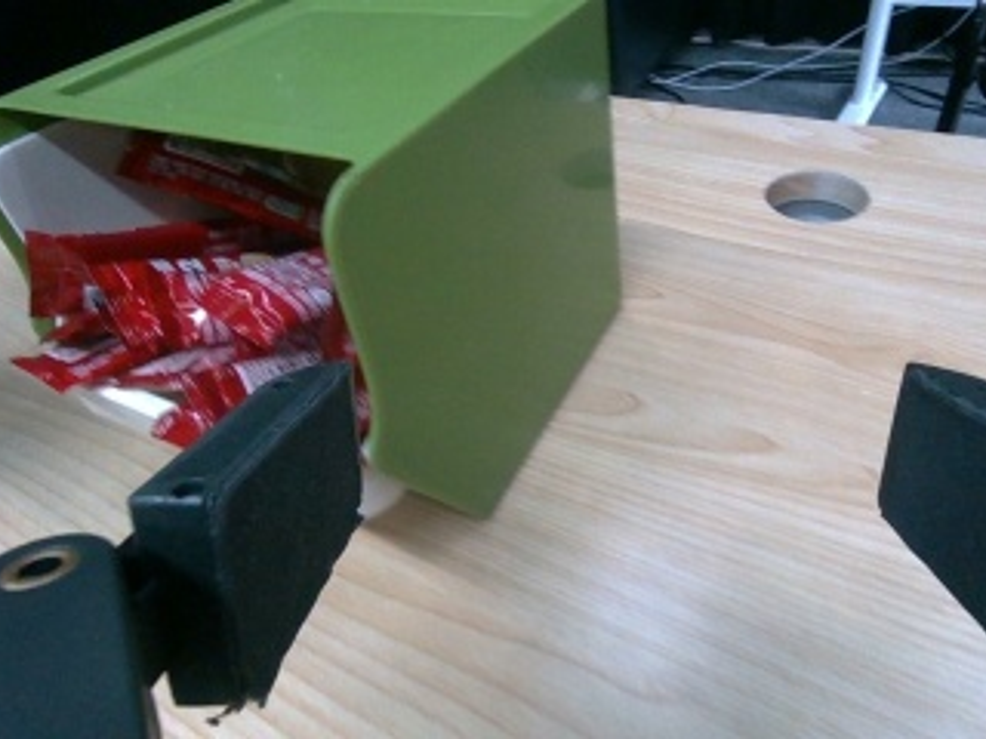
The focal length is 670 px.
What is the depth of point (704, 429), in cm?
23.9
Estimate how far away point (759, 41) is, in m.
1.990
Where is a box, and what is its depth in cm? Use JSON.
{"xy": [442, 93], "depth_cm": 15.4}
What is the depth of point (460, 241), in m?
0.165
